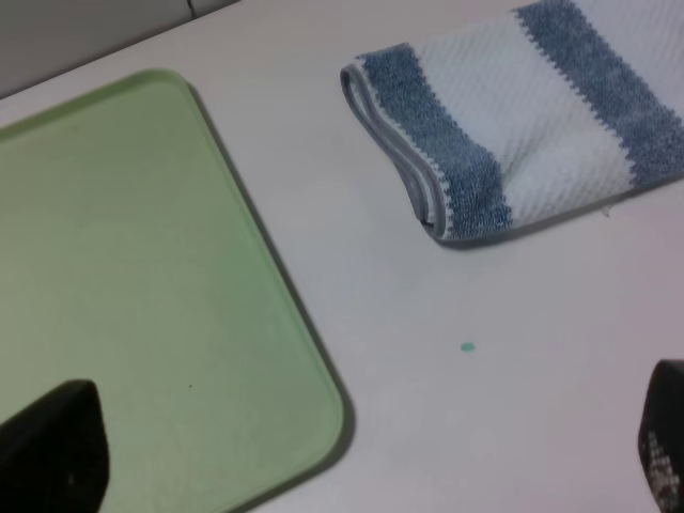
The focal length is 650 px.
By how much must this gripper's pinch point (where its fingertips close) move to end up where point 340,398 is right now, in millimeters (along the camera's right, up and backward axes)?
(-8, -57, -290)

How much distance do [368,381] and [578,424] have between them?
306 millimetres

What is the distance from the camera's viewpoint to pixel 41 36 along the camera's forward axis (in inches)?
21.95

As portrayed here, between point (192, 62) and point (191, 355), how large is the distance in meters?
0.279

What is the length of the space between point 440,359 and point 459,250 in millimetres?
83

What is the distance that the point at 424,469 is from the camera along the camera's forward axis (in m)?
0.391

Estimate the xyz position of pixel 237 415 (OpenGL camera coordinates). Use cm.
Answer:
(-7.0, -9.9, -41.8)

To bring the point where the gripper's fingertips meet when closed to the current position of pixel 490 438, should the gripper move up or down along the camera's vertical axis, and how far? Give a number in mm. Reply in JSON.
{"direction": "down", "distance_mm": 78}

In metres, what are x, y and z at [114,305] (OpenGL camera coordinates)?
(-0.167, -0.032, -0.468)

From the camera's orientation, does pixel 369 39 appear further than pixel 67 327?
Yes

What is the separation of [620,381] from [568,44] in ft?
0.739

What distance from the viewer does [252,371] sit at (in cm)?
43.1

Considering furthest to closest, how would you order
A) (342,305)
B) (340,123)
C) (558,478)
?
1. (340,123)
2. (342,305)
3. (558,478)

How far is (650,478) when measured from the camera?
3.74 inches

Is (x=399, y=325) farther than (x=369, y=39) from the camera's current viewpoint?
No

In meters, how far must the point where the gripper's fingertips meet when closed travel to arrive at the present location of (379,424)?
0.293

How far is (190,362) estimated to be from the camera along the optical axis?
0.440 meters

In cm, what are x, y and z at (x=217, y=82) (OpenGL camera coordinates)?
(-11.2, 15.5, -56.5)

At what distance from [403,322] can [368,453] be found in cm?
9.0

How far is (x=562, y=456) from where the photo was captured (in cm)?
38.5

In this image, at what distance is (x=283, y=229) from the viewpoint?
0.484m

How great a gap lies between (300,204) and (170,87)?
0.176m

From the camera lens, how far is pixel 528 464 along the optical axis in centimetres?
38.7

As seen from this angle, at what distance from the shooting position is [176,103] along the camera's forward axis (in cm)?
55.6

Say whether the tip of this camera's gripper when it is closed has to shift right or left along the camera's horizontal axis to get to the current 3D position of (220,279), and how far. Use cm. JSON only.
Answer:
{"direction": "left", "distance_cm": 9.5}

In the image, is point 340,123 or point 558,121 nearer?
point 558,121

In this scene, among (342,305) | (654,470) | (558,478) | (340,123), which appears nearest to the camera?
(654,470)
